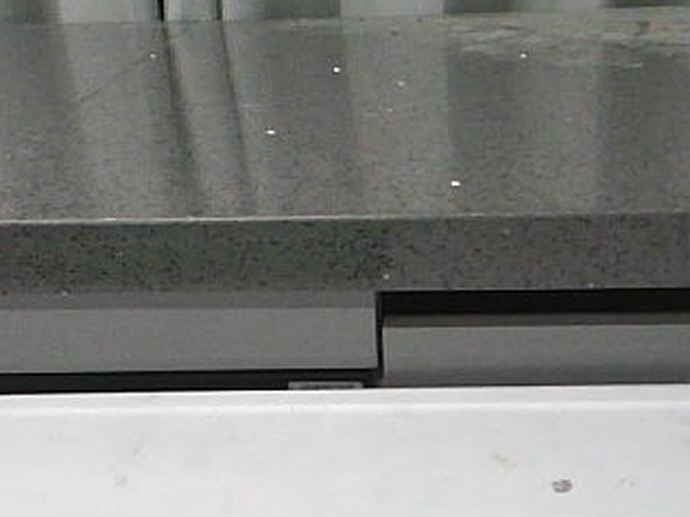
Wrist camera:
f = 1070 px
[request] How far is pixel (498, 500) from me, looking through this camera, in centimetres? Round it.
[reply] About 46 cm from the camera.
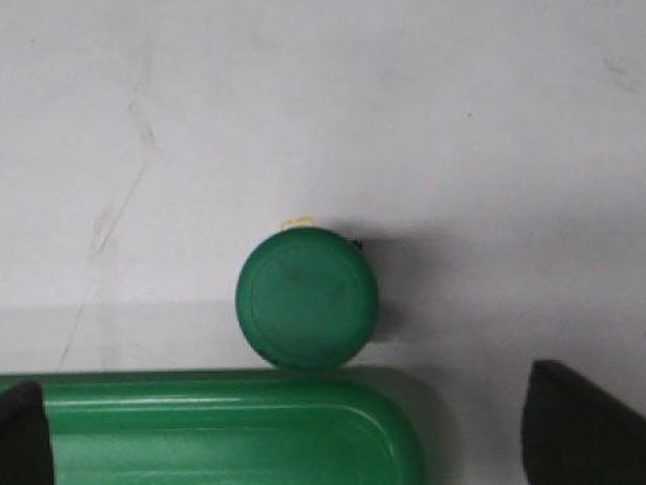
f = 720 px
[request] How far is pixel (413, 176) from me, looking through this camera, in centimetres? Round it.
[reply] About 27 cm from the camera.
